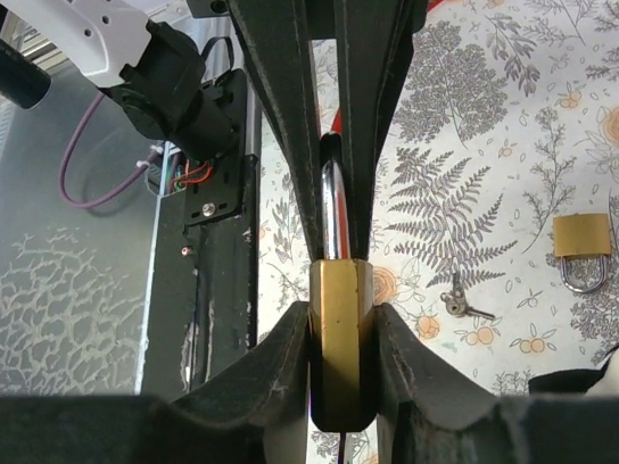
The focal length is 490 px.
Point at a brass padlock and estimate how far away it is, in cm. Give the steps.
Location: (582, 231)
Edges: (581, 213), (585, 292)
Apparent span = √((585 − 581)² + (292 − 213)²) = 79 px
True span ≈ 5.6 cm
Distance from the camera = focal length × true span / apparent span = 490 × 5.6 / 79 = 34.7 cm
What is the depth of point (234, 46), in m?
0.607
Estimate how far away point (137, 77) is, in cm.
42.3
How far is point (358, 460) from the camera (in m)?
0.364
